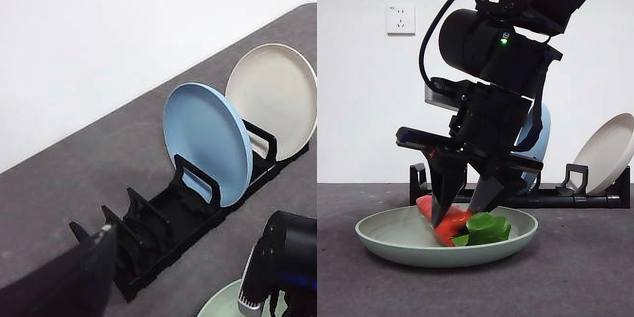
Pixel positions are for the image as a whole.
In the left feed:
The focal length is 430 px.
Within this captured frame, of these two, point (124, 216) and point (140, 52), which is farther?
point (140, 52)

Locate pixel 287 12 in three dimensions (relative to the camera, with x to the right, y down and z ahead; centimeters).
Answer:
(34.6, -39.6, 112.6)

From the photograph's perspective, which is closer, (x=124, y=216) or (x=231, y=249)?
(x=231, y=249)

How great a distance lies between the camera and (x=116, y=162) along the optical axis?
0.84m

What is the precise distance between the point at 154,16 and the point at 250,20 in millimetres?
287

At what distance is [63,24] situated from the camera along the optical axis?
81.5cm

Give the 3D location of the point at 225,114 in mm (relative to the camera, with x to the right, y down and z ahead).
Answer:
(95, -62, 606)

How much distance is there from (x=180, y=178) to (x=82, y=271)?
1.997 ft

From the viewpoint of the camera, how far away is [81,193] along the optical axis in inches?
31.43

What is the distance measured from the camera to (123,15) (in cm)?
87.0

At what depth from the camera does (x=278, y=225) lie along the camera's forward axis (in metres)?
0.38

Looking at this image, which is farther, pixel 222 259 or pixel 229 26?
pixel 229 26

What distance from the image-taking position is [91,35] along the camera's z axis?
2.806 ft

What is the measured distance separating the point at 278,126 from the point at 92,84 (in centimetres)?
40.0

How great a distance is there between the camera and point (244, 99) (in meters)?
0.76

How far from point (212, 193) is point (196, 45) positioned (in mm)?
476

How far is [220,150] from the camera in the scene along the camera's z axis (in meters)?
0.65
